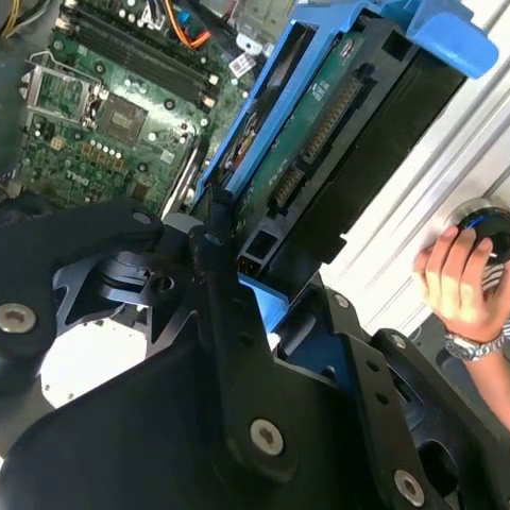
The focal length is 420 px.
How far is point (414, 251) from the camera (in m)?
0.509
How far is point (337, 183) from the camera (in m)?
0.116
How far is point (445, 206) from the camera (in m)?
0.476
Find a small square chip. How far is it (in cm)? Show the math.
Position in the image: (120, 117)
Edges: (100, 109), (140, 128)
Size in pixels = √((140 - 100)² + (128 - 109)²) = 44 px
True size ≈ 4.5 cm
Depth = focal length × true size / size in pixels = 420 × 4.5 / 44 = 43.0 cm
